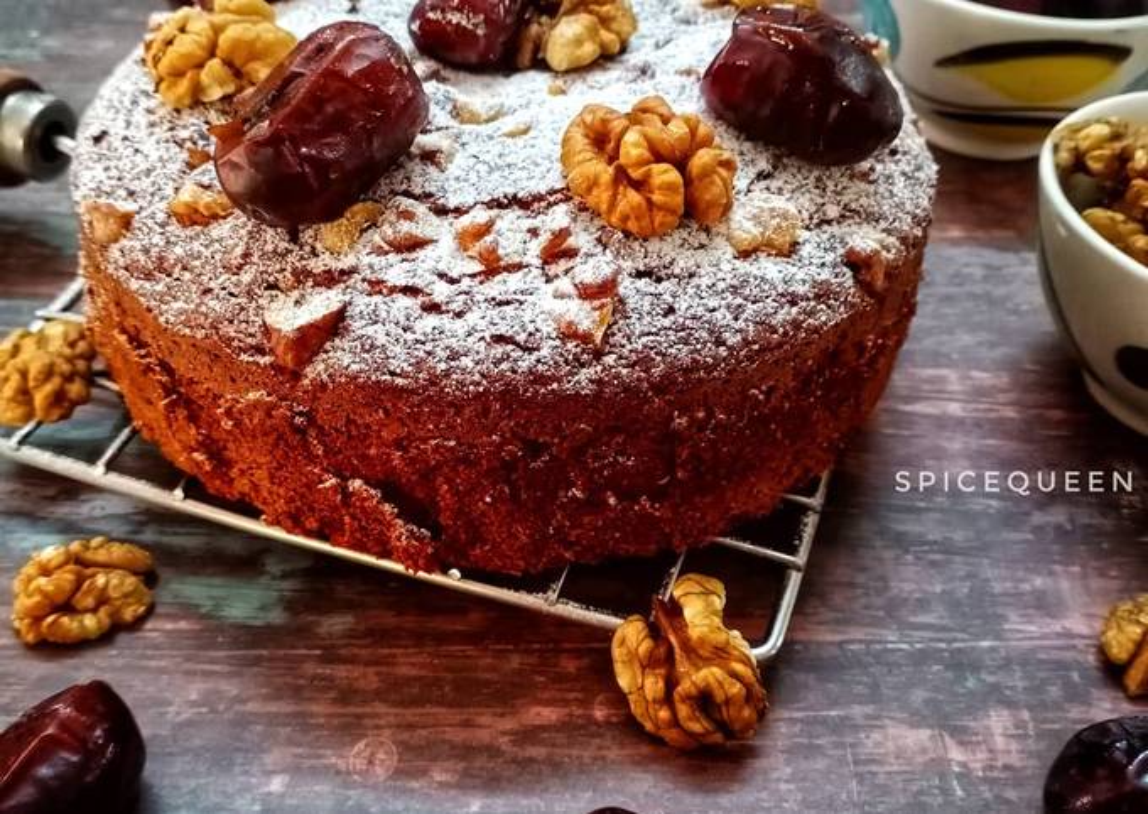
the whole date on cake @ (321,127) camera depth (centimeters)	34.0
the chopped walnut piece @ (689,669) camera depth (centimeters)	34.2
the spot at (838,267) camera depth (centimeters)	35.6
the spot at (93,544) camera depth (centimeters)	36.9
